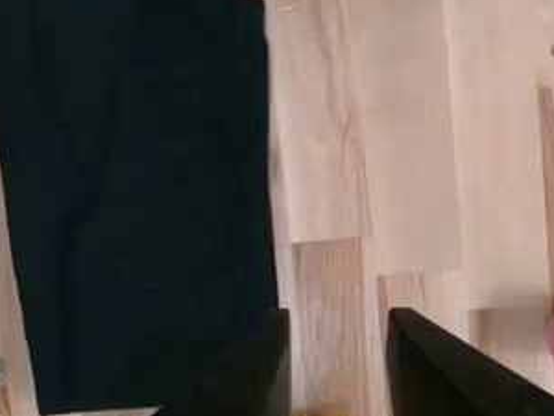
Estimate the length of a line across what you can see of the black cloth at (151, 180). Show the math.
True span ≈ 14.2 cm
Edge pixels: (6, 196), (267, 168)
Apparent span = √((267 − 6)² + (196 − 168)²) = 262 px
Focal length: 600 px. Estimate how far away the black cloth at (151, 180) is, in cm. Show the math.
Depth = focal length × true span / apparent span = 600 × 14.2 / 262 = 32.5 cm
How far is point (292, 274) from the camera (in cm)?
32.7
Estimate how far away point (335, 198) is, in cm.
32.0
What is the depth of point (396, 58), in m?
0.310
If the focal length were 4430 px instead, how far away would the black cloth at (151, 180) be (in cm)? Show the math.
Depth = focal length × true span / apparent span = 4430 × 14.2 / 262 = 240.1 cm
